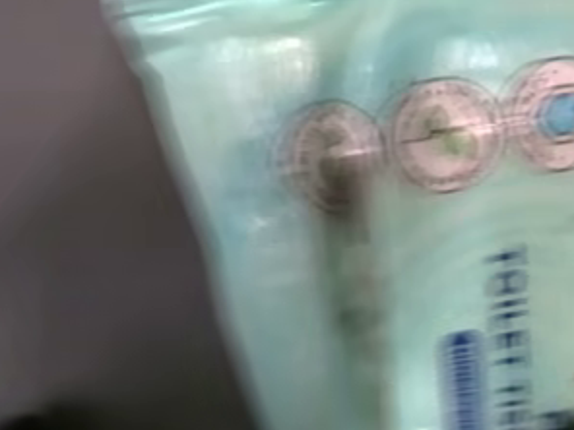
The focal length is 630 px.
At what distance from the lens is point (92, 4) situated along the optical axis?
0.284 feet

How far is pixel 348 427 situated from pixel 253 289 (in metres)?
0.023

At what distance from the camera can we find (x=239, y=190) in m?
0.083

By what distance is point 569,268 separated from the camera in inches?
3.30

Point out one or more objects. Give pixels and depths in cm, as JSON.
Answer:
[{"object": "pale green tissue packet", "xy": [503, 264], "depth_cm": 8.1}]

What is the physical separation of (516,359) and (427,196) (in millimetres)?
25

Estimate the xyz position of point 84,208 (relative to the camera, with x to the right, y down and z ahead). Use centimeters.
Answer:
(-2.9, -0.1, 9.1)

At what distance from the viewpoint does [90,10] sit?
0.087 m

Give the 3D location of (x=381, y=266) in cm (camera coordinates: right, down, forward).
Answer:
(1.2, 0.7, 8.0)

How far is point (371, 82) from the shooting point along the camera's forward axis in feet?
0.257

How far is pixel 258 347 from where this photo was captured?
0.283 feet

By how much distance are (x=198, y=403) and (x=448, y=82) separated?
0.057 meters

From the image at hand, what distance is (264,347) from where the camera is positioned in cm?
8.6

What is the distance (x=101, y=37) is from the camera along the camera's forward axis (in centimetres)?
8.7

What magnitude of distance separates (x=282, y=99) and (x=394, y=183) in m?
0.018
